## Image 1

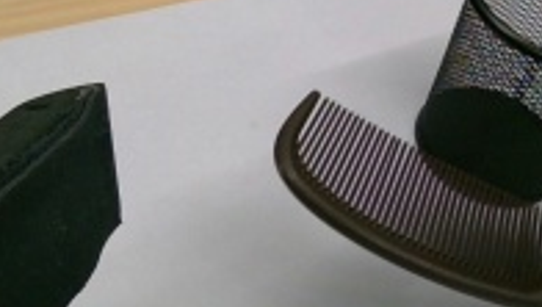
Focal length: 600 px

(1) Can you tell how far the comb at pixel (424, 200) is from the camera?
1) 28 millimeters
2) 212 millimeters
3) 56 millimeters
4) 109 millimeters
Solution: 2)
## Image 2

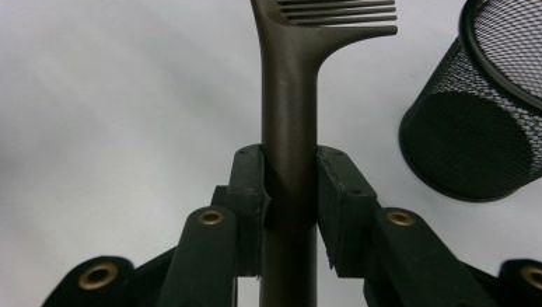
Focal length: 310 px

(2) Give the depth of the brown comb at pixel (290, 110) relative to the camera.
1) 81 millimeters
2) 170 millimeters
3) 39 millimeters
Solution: 1)
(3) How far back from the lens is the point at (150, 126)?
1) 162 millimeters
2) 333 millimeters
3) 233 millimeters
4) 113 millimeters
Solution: 3)
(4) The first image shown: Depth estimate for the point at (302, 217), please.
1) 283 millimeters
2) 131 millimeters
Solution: 1)
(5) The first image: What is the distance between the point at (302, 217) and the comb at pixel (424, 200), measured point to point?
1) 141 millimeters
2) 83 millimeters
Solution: 2)
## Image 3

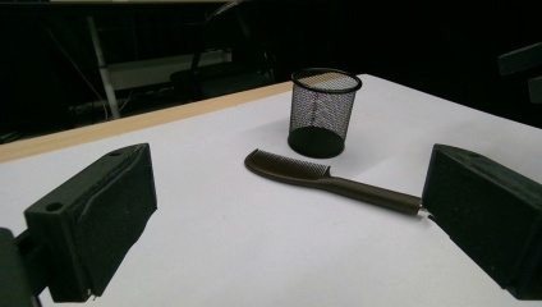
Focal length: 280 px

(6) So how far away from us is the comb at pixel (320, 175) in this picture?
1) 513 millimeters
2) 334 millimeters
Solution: 2)
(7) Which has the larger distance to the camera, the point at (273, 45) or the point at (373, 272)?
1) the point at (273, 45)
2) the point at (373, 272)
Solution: 1)
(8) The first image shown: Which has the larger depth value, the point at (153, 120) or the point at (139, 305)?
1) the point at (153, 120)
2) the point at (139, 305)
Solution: 1)
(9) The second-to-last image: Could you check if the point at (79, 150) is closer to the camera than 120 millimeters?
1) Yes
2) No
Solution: 2)
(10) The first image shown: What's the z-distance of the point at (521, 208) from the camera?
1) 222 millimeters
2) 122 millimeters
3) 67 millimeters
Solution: 1)
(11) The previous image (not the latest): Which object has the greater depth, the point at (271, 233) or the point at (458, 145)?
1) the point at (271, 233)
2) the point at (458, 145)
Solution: 2)
